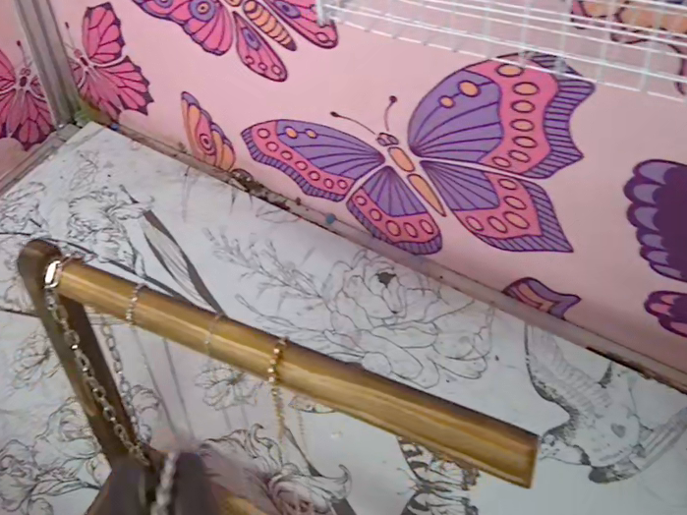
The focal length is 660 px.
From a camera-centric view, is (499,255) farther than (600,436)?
Yes

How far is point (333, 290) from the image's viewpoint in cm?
62.4

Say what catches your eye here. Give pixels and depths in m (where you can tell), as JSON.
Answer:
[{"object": "round top bar", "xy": [299, 386], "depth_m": 0.283}, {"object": "necklace", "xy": [95, 375]}]

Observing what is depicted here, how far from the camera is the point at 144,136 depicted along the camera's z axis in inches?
31.27

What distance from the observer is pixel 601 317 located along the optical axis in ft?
1.995

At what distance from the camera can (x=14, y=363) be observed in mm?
572

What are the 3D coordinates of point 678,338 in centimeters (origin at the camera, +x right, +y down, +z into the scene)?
(22.8, 4.5, 58.5)

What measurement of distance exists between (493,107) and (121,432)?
33.8 centimetres

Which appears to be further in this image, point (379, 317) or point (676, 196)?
point (379, 317)

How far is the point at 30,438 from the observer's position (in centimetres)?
53.1

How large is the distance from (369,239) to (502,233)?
12.6cm

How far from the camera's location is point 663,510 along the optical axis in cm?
52.2

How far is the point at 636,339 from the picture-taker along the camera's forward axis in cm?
60.4

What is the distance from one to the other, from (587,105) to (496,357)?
0.193 meters

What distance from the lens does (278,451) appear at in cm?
53.4

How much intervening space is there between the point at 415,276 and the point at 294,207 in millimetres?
148

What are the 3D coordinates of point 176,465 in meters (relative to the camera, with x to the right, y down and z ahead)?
(-0.023, 0.026, 0.094)

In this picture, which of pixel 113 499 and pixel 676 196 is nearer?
pixel 113 499
